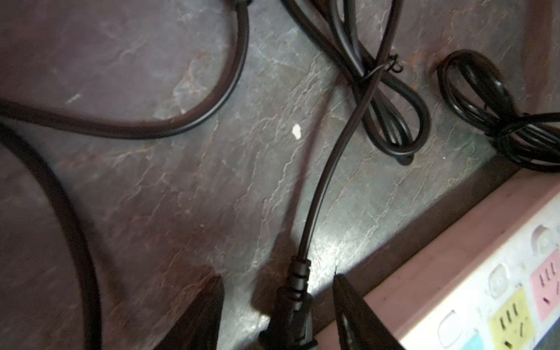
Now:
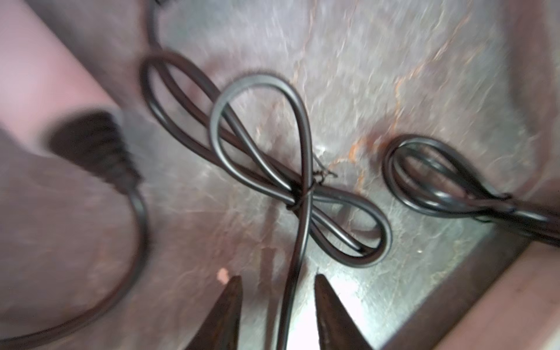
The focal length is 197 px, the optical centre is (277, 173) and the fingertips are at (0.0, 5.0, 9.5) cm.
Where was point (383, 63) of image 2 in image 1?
out of view
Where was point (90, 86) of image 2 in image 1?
out of view
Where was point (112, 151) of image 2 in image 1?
out of view
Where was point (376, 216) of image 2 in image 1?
[426, 113]
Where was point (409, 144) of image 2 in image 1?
[469, 55]
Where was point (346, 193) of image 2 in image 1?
[406, 87]
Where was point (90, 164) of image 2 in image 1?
out of view
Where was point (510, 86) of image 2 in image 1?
[523, 50]
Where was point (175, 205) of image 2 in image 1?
[265, 51]
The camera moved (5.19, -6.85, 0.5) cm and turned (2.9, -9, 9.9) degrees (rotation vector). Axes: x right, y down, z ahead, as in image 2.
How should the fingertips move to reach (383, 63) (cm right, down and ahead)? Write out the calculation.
In image 1: out of view, so can't triangulate
Estimated depth ≈ 11.8 cm
Right of the camera ≈ 6.3 cm
Down from the camera ≈ -6.2 cm
From the fingertips = (right, down, depth) - fingertips = (6.3, -6.2, 11.8) - (0.0, 5.0, 9.5) = (6.3, -11.2, 2.3) cm
Between the fingers? no
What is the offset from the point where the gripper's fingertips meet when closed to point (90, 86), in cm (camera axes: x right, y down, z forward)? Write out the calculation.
In image 1: out of view, so can't triangulate
Estimated depth ≈ 7.8 cm
Right of the camera ≈ -7.5 cm
Down from the camera ≈ -3.3 cm
From the fingertips = (right, down, depth) - fingertips = (-7.5, -3.3, 7.8) - (0.0, 5.0, 9.5) = (-7.5, -8.3, -1.7) cm
Between the fingers? no
